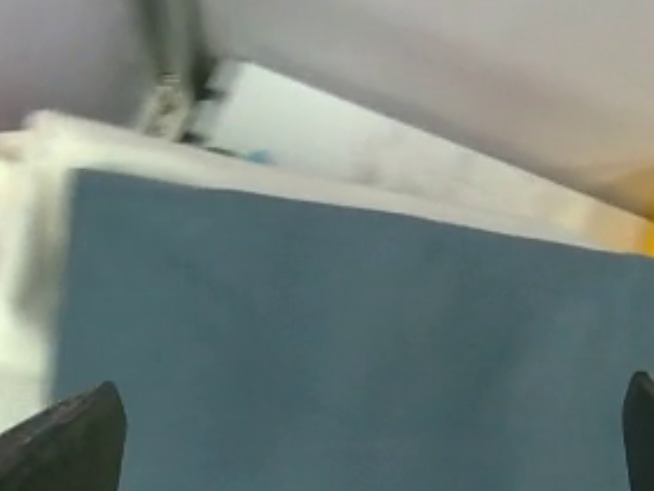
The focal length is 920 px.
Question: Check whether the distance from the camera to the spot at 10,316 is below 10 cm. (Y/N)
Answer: N

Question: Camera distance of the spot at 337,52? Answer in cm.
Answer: 48 cm.

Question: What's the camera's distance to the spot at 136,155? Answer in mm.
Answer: The camera is 322 mm from the spot at 136,155.

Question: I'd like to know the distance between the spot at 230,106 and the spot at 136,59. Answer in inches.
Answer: About 2 in apart.

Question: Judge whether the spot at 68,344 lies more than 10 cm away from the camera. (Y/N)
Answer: Y

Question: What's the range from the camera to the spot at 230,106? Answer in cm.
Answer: I'd say 51 cm.

